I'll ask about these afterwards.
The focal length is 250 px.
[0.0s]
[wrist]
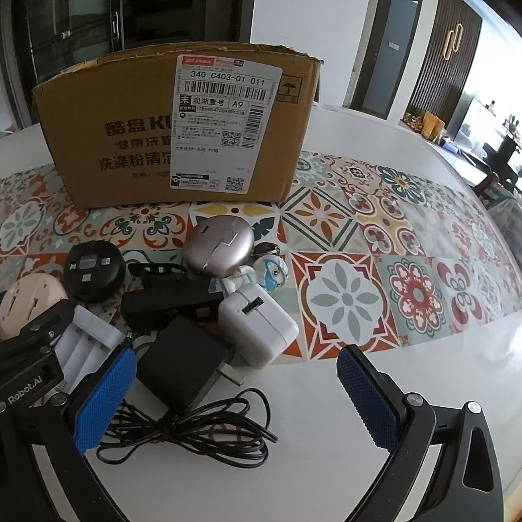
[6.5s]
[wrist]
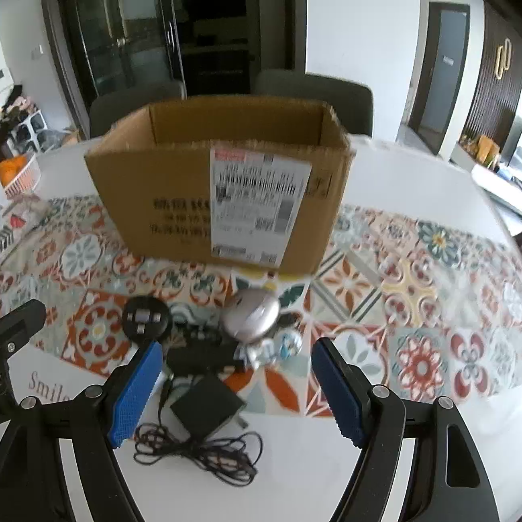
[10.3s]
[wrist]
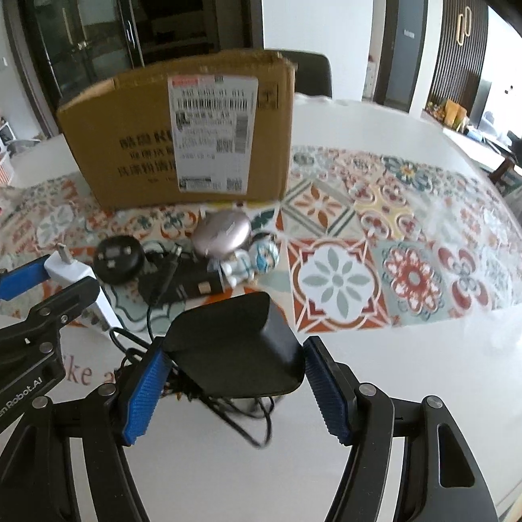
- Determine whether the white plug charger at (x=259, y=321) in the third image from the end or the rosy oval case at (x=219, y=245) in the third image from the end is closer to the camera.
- The white plug charger at (x=259, y=321) in the third image from the end and the rosy oval case at (x=219, y=245) in the third image from the end differ in depth, and the closer of them is the white plug charger.
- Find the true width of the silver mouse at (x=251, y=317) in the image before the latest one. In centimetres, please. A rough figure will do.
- The span of the silver mouse at (x=251, y=317) in the image before the latest one from edge to edge is 6 cm.
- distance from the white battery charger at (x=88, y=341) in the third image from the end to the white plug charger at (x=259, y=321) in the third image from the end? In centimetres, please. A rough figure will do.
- The actual distance between the white battery charger at (x=88, y=341) in the third image from the end and the white plug charger at (x=259, y=321) in the third image from the end is close to 13 cm.
